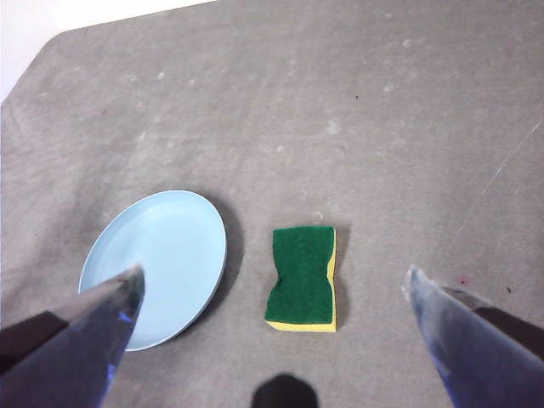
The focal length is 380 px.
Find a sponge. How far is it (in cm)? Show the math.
Position in the image: (301, 305)
Opposite edges: (300, 227), (300, 331)
Size in the image = 331 - 227 = 104 px
Physical size ≈ 10.1 cm
Depth = focal length · physical size / size in the image = 380 · 10.1 / 104 = 36.9 cm
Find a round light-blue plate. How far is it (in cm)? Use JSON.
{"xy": [171, 233], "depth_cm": 49.3}
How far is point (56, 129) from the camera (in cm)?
71.5
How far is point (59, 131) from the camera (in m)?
0.709
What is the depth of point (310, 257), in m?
0.381
